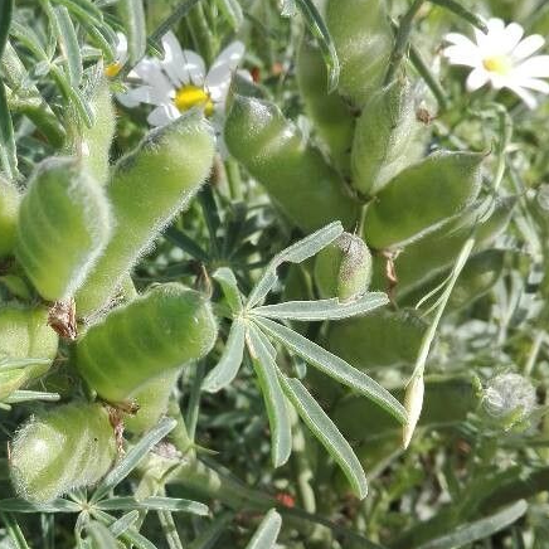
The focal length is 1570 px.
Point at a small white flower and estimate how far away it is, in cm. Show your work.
Location: (181, 81)
Edges: (118, 100), (238, 63)
Apparent size = √((238 - 118)² + (100 - 63)²) = 126 px
Physical size ≈ 2.8 cm
Distance from the camera = focal length · physical size / apparent size = 1570 · 2.8 / 126 = 34.9 cm
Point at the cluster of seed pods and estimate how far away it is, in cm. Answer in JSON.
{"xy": [30, 238], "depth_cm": 24.9}
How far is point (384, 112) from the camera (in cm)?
29.0
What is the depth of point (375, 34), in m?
0.304
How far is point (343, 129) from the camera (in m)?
0.317
